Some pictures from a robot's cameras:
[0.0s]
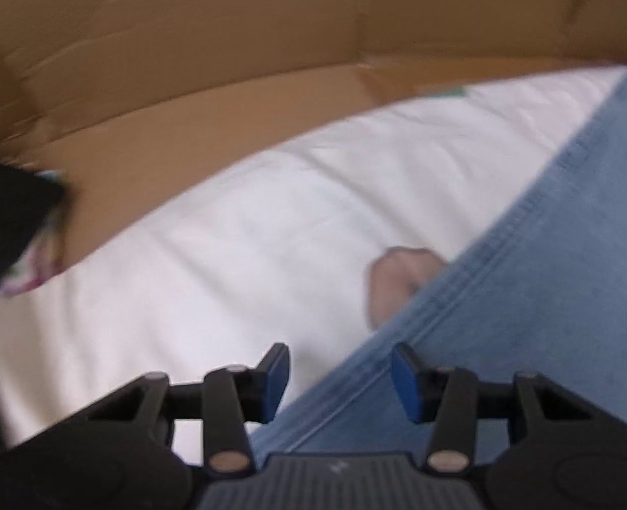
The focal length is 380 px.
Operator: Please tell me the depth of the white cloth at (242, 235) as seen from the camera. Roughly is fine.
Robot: about 22 cm
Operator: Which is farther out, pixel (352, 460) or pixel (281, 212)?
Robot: pixel (281, 212)
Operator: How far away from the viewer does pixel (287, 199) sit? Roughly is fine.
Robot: about 22 cm
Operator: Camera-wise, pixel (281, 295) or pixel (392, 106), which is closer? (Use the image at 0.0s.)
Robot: pixel (281, 295)
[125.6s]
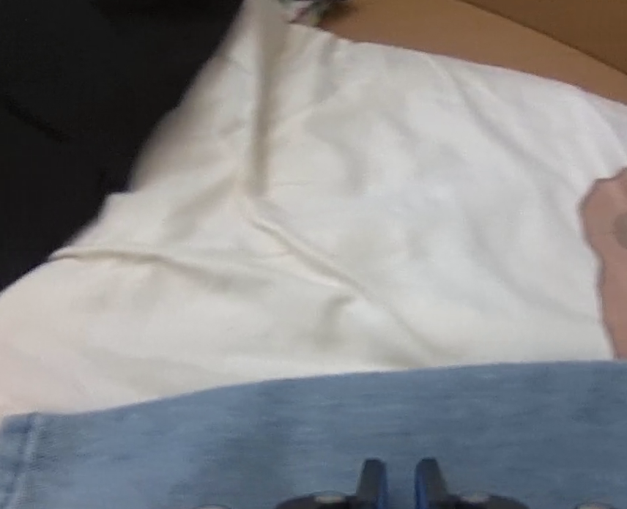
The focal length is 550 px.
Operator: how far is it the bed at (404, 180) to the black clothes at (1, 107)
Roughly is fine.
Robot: about 20 cm
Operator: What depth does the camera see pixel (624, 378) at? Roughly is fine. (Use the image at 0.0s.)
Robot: about 14 cm
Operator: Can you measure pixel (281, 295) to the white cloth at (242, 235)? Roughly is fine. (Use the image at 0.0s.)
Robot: about 5 cm
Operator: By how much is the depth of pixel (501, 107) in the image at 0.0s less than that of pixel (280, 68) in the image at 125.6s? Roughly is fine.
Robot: 6 cm
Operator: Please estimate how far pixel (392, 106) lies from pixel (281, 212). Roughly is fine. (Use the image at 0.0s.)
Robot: about 11 cm
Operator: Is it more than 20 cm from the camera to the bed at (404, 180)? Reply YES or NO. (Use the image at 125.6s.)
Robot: YES
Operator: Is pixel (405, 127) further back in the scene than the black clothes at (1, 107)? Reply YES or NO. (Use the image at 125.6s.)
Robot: YES
